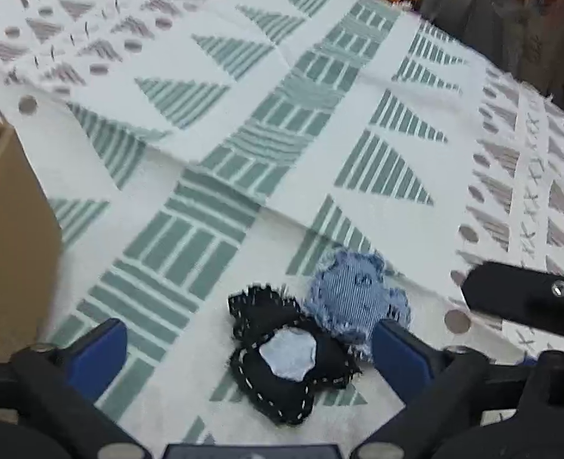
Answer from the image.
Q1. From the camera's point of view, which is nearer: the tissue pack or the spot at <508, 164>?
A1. not in frame

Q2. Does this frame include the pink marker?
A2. no

Q3. Find the blue denim fabric toy and give the pixel.
A3. <355, 296>

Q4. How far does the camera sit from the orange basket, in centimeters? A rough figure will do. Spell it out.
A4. no orange basket visible

Q5. How far does the camera sit from the spot at <85, 326>, in centimeters? A rough figure will do. Spell it out.
A5. twenty-one centimetres

